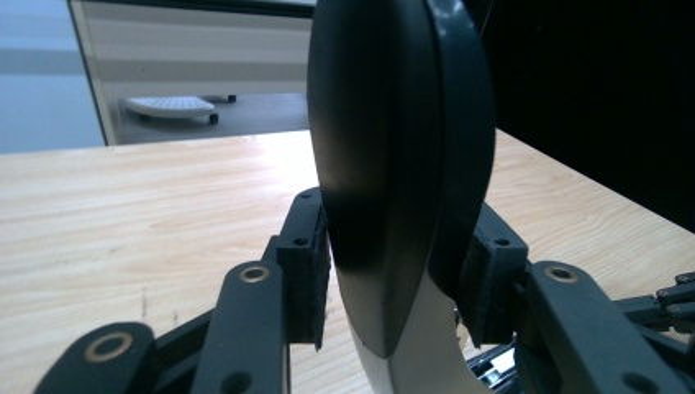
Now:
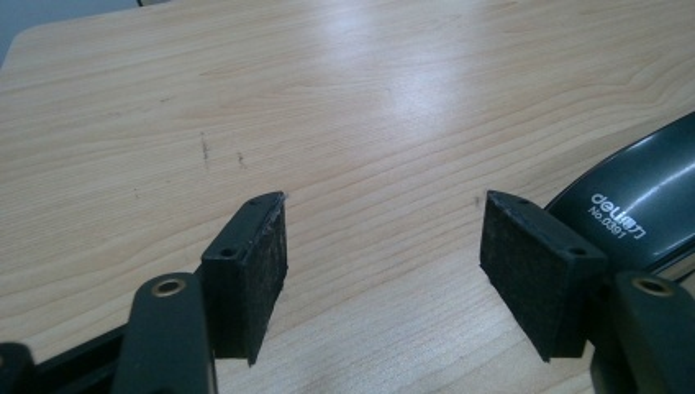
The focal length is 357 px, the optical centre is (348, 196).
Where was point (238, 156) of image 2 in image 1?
[173, 315]
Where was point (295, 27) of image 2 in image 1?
[241, 185]
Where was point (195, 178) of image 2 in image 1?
hidden
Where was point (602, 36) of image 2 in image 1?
hidden
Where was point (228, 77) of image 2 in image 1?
[175, 232]
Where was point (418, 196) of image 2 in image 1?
[319, 363]
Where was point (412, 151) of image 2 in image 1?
hidden
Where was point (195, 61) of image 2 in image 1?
[148, 211]
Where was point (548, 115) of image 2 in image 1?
hidden
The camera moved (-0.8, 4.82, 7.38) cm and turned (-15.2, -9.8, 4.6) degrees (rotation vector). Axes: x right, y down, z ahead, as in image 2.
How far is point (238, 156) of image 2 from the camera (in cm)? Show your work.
Same point in image 1: (173, 315)
Lens distortion: small
Without the rotation = (173, 315) rotated by (15.2, 9.8, -4.6) degrees = (256, 222)
Disparity in y = 222 - 156 = 66 px
Pixels from centre = 222 - 196 = 26 px
Depth = (focal length * move down - pixels from centre * move ahead) / disparity = (357 * 4.82 - 26 * 7.38) / 66 = (1720.74 - 191.88) / 66 = 1528.86 / 66 = 23.2 cm
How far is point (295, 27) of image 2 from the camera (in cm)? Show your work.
Same point in image 1: (241, 185)
Lens distortion: small
Without the rotation = (241, 185) rotated by (15.2, 9.8, -4.6) degrees = (298, 96)
Disparity in y = 96 - 27 = 69 px
Pixels from centre = 96 - 196 = -100 px
Depth = (focal length * move down - pixels from centre * move ahead) / disparity = (357 * 4.82 - (-100) * 7.38) / 69 = (1720.74 - (-738)) / 69 = 2458.74 / 69 = 35.6 cm
